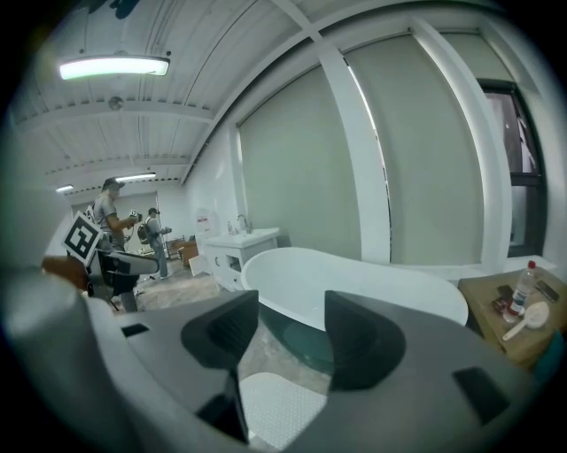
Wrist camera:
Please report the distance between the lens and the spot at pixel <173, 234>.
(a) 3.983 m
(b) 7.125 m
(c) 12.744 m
a
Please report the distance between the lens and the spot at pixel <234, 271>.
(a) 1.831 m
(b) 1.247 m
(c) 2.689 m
b
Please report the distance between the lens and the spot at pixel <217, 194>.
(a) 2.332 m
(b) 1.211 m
a
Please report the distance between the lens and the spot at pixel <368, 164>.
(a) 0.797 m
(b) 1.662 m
a
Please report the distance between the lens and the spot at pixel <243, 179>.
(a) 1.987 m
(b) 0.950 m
a
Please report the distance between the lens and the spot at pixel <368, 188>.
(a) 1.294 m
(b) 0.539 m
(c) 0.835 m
c
